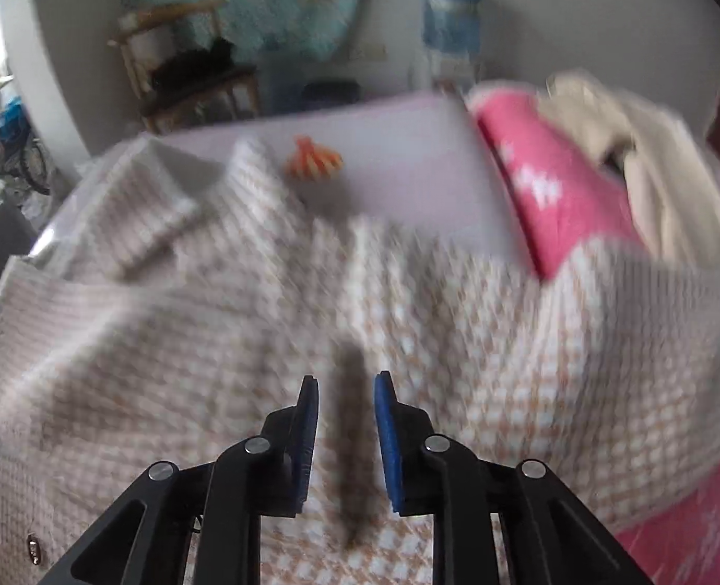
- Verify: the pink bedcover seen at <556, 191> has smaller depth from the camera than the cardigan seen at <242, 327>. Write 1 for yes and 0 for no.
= 0
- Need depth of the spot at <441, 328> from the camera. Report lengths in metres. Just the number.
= 0.167
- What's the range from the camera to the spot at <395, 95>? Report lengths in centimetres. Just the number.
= 141.9
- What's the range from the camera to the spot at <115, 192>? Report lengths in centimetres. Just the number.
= 24.0
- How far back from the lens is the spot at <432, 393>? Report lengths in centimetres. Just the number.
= 14.8
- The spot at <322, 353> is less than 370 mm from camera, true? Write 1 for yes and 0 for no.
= 1
